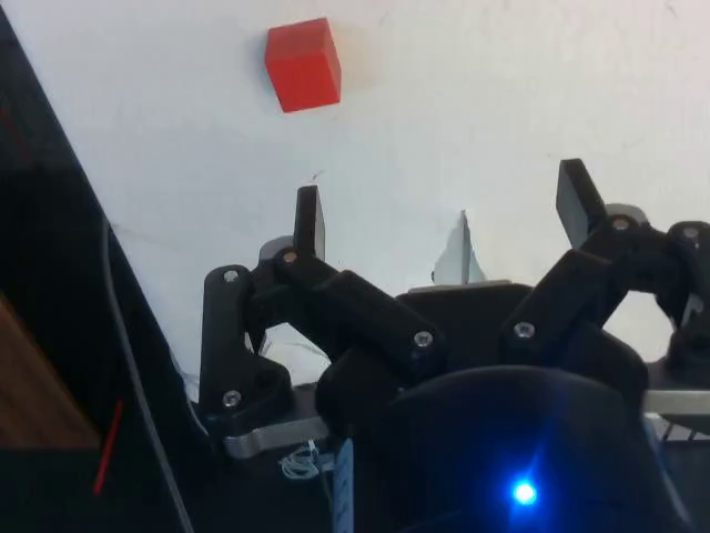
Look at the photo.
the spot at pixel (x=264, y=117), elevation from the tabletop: 0 cm
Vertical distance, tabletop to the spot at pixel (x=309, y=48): 5 cm
